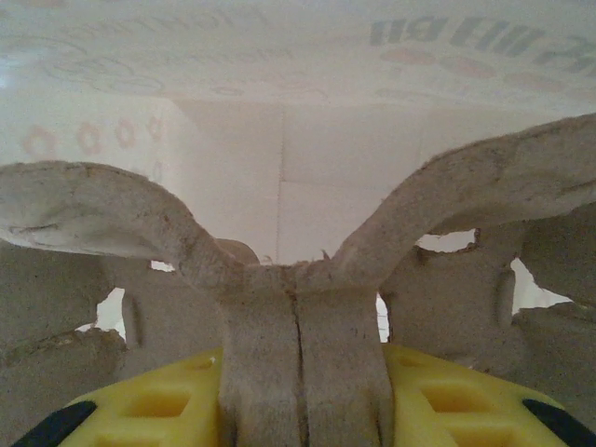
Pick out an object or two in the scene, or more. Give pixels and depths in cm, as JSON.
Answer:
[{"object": "grey cardboard cup tray", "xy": [102, 210], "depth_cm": 7.1}]

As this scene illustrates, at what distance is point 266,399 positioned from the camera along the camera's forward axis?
0.211 feet

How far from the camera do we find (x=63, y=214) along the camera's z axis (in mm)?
76

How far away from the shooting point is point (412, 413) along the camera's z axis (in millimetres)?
60

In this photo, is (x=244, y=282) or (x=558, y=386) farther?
(x=558, y=386)

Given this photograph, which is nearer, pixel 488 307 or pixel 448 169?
pixel 448 169

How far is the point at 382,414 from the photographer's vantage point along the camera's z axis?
0.066 meters

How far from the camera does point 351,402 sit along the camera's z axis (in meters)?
0.065

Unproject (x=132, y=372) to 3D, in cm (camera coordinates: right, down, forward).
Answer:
(-5.3, 4.6, 11.7)

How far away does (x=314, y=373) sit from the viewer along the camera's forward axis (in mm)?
67

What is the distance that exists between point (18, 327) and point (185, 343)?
1.76 inches

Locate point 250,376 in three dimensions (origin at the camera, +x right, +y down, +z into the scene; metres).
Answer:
(-0.009, 0.027, 0.066)

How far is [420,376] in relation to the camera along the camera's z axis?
0.071 m

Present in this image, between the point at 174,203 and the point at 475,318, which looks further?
the point at 475,318

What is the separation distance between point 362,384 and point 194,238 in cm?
4.1

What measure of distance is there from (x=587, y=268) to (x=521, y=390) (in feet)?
0.185

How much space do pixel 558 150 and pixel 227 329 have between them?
7.1 cm

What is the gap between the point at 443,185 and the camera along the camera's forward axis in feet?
0.223
